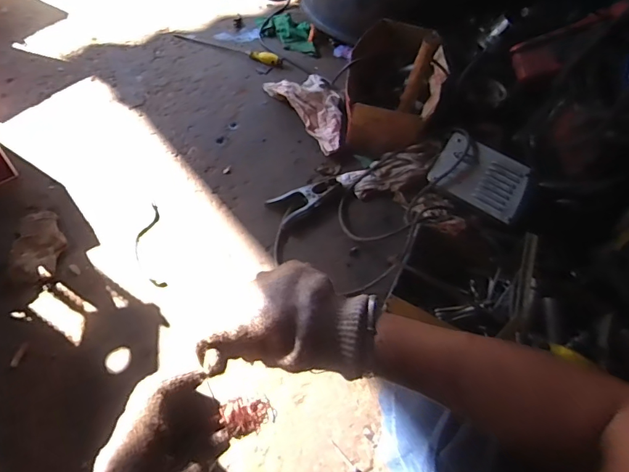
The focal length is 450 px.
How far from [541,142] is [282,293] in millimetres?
866

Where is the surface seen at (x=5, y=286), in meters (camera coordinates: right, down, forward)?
(-0.643, 0.104, 0.935)

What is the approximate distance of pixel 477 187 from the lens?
996mm

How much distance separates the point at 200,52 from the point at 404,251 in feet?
3.114

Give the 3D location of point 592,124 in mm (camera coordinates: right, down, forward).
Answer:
(535, -216, 866)

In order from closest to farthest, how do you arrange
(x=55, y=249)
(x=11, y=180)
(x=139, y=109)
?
1. (x=55, y=249)
2. (x=11, y=180)
3. (x=139, y=109)

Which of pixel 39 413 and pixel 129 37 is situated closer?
pixel 39 413

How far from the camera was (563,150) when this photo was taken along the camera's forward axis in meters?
0.955

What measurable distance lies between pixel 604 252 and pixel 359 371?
793mm

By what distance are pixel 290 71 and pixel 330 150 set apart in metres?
0.385

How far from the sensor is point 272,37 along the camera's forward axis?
145.6cm

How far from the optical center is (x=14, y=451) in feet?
2.501

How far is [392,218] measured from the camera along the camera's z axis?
1.057m

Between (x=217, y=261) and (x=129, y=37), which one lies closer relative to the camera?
(x=217, y=261)

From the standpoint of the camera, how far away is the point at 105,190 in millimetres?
1109

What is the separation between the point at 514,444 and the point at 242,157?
959 mm

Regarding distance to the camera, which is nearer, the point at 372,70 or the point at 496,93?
the point at 496,93

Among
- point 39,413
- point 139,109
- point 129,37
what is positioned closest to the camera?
point 39,413

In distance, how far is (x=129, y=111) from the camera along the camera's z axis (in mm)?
1236

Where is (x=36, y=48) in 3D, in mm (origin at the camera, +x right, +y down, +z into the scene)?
(-887, -598, 1373)

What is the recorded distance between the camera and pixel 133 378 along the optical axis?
33.37 inches

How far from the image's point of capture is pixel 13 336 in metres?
0.887

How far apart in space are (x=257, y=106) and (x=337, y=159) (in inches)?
11.33
